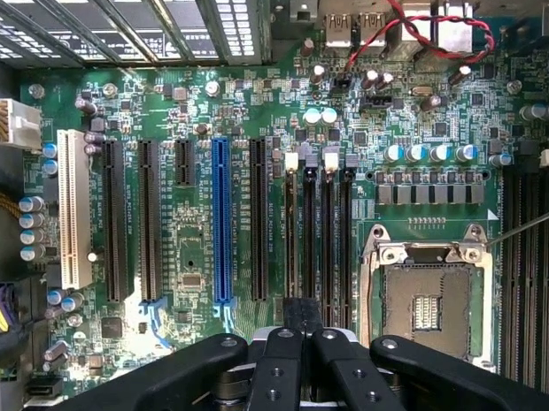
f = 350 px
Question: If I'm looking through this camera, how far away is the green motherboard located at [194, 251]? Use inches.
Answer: 7.9 inches

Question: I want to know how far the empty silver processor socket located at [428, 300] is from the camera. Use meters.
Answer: 0.201 meters

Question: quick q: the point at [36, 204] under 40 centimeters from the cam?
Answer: yes

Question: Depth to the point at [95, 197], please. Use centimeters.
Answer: 20.0 centimeters

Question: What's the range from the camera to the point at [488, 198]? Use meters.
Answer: 0.201 meters

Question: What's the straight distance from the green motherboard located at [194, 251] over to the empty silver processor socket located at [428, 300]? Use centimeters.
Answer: 13.9 centimeters

